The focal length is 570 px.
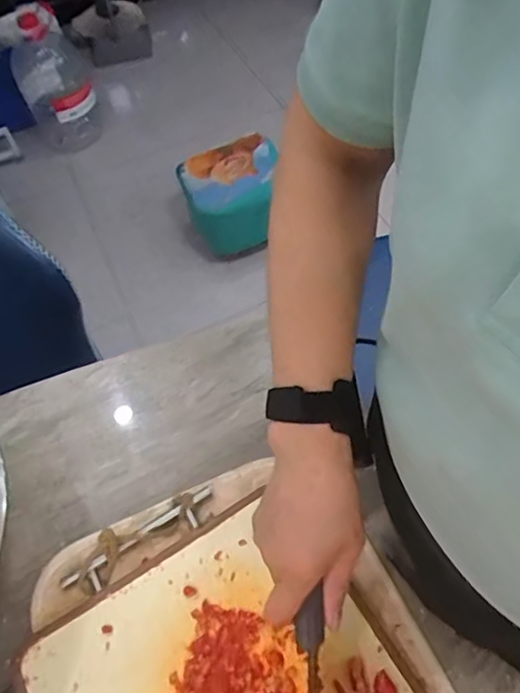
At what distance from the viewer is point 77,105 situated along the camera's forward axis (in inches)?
61.90

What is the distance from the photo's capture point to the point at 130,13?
1.711 metres

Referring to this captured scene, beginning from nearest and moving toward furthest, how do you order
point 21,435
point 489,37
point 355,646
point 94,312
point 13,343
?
point 489,37
point 355,646
point 21,435
point 13,343
point 94,312

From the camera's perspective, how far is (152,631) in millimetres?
466

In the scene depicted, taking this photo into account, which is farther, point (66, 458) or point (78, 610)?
point (66, 458)

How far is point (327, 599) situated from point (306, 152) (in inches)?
11.28

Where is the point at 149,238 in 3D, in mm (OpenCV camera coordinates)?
(-301, -293, 1549)

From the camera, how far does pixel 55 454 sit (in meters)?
0.574

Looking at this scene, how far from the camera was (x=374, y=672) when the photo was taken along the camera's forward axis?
1.423 feet

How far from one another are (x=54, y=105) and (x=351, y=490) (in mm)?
1490

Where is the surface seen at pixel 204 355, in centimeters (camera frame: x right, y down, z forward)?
(-5.9, 0.9, 61.4)

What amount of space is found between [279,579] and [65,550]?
0.236 metres

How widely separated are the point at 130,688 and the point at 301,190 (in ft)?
1.278

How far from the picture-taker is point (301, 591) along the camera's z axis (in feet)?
1.213

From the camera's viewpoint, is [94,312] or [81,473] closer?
[81,473]

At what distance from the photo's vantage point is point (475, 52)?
18.9 centimetres

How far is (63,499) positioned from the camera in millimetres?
549

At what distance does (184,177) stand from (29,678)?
3.732 ft

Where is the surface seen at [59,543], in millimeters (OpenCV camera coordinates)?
(-182, 179, 529)

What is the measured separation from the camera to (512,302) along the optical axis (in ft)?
0.611

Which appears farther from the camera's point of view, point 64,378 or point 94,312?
point 94,312

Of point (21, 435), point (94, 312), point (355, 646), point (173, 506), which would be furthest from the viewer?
point (94, 312)

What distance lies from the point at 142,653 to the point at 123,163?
1.359 m
